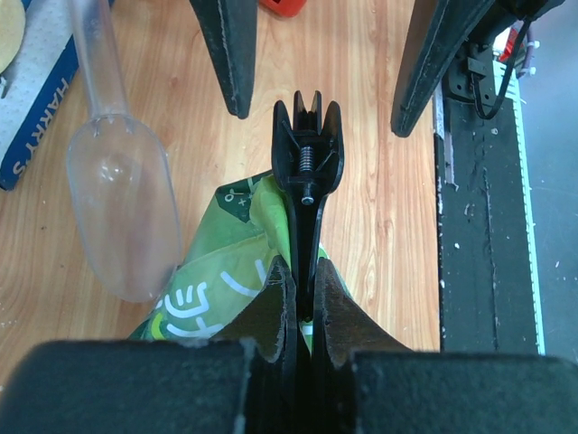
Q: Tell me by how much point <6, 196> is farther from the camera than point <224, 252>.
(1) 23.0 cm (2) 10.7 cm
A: 2
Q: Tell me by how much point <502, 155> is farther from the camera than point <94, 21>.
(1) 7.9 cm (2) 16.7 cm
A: 2
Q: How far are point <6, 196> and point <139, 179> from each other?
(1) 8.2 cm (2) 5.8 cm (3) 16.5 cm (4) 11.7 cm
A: 1
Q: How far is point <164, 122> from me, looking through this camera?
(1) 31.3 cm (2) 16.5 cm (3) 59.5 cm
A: 1
